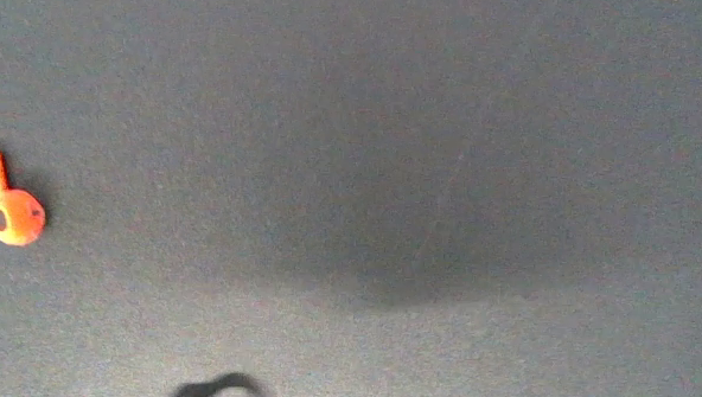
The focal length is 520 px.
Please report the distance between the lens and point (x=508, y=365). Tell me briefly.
It's roughly 15.5 cm from the lens.
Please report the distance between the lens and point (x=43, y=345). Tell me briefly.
It's roughly 15.1 cm from the lens.
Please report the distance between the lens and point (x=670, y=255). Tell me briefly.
It's roughly 15.7 cm from the lens.
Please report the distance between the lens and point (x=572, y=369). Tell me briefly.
It's roughly 15.5 cm from the lens.
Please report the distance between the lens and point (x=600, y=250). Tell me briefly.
It's roughly 15.6 cm from the lens.
